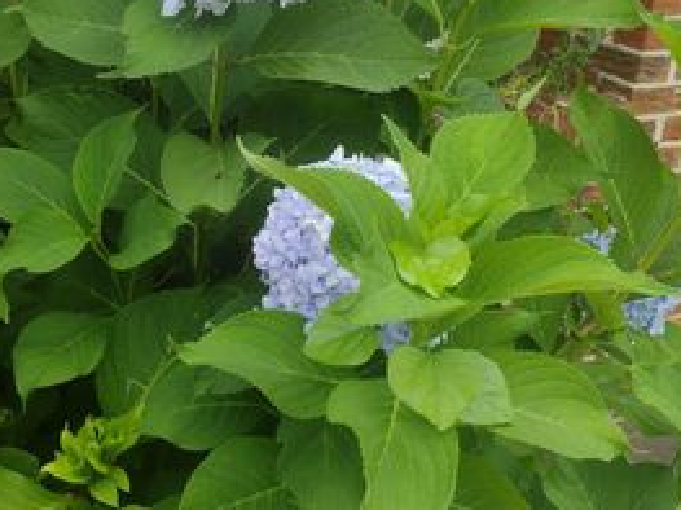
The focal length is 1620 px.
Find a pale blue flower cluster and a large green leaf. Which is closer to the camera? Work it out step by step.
Pale blue flower cluster: at (309, 244), depth ≈ 125.1 cm
Large green leaf: at (340, 45), depth ≈ 139.9 cm
Depths: 125.1 < 139.9
Closer: pale blue flower cluster
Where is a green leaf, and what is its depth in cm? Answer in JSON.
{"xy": [542, 270], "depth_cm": 116.8}
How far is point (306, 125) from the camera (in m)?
1.506
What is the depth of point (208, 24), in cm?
136.7
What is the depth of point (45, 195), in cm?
144.5
